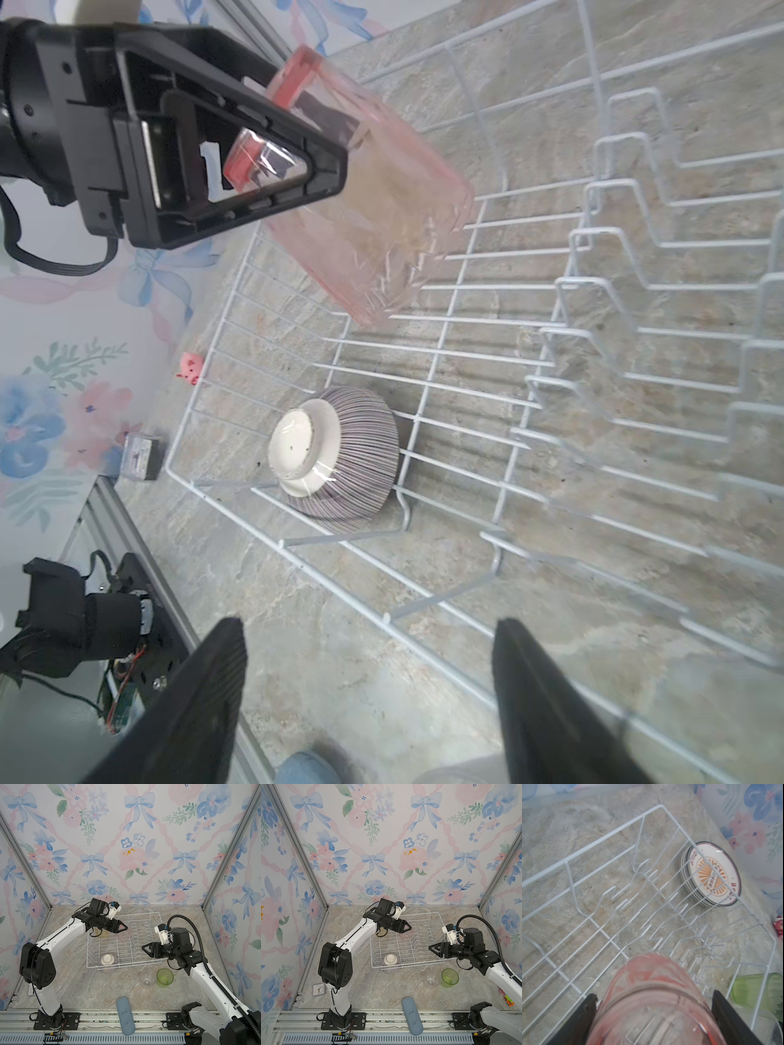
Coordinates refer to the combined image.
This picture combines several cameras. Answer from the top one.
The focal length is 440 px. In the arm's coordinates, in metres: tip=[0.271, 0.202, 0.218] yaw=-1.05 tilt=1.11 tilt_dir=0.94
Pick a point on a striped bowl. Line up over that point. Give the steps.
Striped bowl: pixel (344, 455)
Going straight down, the gripper lands at: (603, 640)
Error right in the image ≈ -0.127 m
Error up in the image ≈ 0.108 m
Image right, in the arm's axes = (cos(yaw), sin(yaw)) = (cos(-1.05), sin(-1.05)) = (0.498, -0.867)
Image up, in the arm's axes = (-sin(yaw), cos(yaw)) = (0.867, 0.498)
Move = error right × image right + error up × image up = -0.127 × (0.498, -0.867) + 0.108 × (0.867, 0.498) = (0.030, 0.164) m
New position = tip + move = (0.271, 0.202) + (0.030, 0.164) = (0.301, 0.366) m
Length of the move = √(0.030² + 0.164²) = 0.167 m
Lined up to begin with (within 0.02 m)? 0.167 ≥ 0.02, so no
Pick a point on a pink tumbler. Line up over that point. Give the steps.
Pink tumbler: pixel (379, 211)
Going straight down, the gripper lands at: (603, 640)
Error right in the image ≈ -0.011 m
Error up in the image ≈ 0.155 m
Image right, in the arm's axes = (cos(yaw), sin(yaw)) = (cos(-1.05), sin(-1.05)) = (0.498, -0.867)
Image up, in the arm's axes = (-sin(yaw), cos(yaw)) = (0.867, 0.498)
Move = error right × image right + error up × image up = -0.011 × (0.498, -0.867) + 0.155 × (0.867, 0.498) = (0.129, 0.087) m
New position = tip + move = (0.271, 0.202) + (0.129, 0.087) = (0.400, 0.289) m
Length of the move = √(0.129² + 0.087²) = 0.156 m
Lined up to begin with (within 0.02 m)? 0.156 ≥ 0.02, so no
